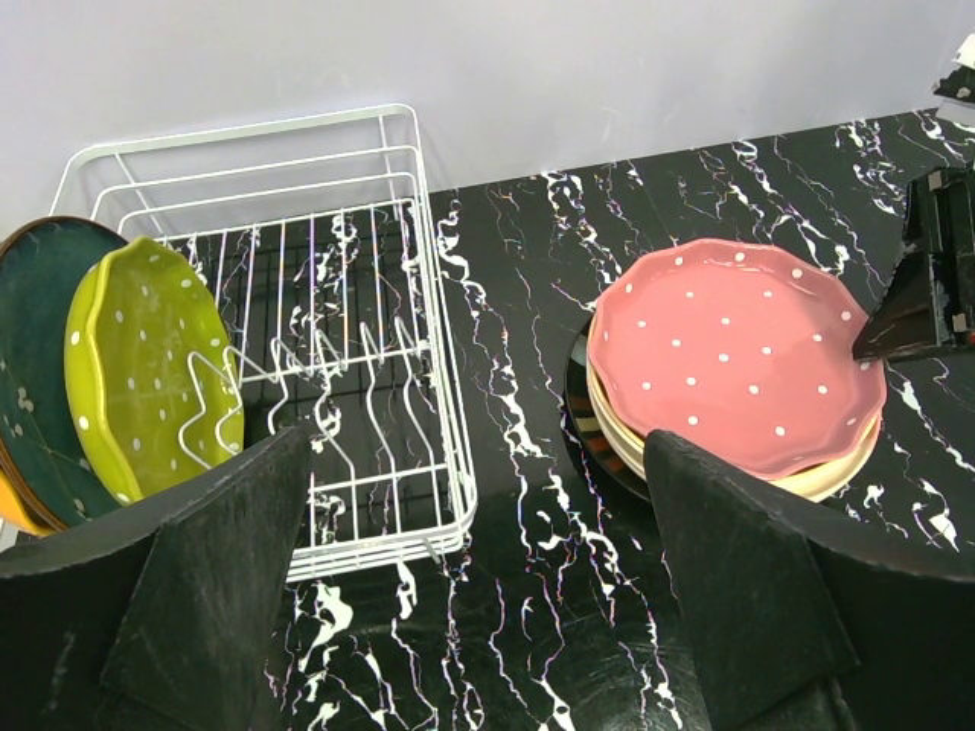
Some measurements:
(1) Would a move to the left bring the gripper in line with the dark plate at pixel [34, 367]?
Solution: yes
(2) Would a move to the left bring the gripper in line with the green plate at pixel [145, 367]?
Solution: yes
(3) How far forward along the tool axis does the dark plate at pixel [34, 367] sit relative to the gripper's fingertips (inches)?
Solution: about 5 inches
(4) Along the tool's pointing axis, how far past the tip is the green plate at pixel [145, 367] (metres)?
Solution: about 0.16 metres
